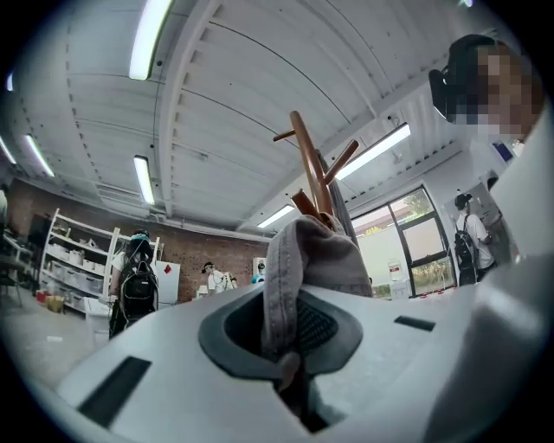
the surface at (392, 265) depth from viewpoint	2.22m
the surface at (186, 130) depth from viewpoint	1.29m
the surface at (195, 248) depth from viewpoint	3.18m
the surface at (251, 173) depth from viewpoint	2.17m
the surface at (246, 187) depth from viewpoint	2.48m
